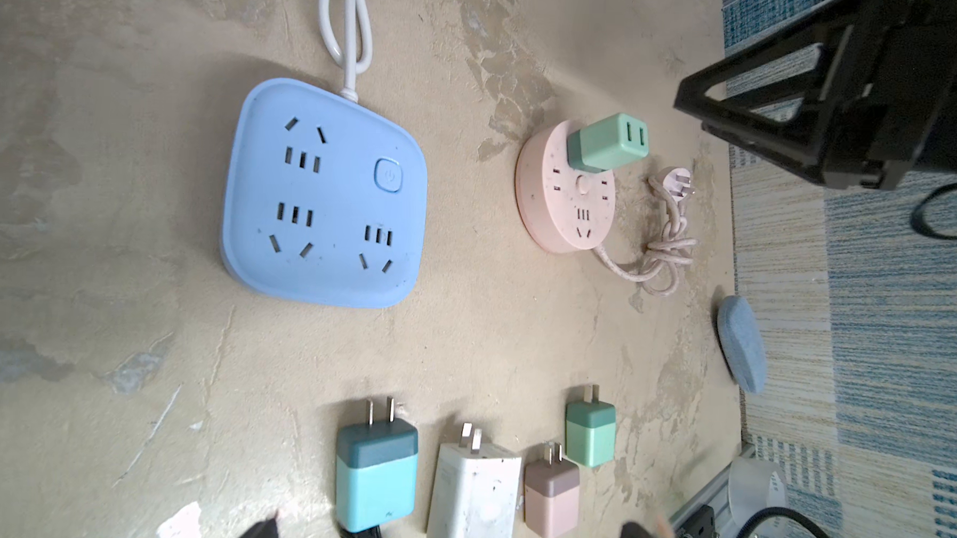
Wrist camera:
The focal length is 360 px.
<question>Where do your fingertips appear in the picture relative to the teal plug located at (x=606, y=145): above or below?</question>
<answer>The fingertips appear below the teal plug located at (x=606, y=145) in the picture.</answer>
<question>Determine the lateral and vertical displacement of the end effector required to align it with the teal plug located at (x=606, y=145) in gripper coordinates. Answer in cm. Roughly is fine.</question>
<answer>Go 12 cm to the right and 6 cm up.</answer>
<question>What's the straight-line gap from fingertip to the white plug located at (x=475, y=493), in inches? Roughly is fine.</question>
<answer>Looks like 6 in.</answer>
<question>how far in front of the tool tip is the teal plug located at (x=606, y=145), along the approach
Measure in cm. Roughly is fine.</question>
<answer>23 cm.</answer>
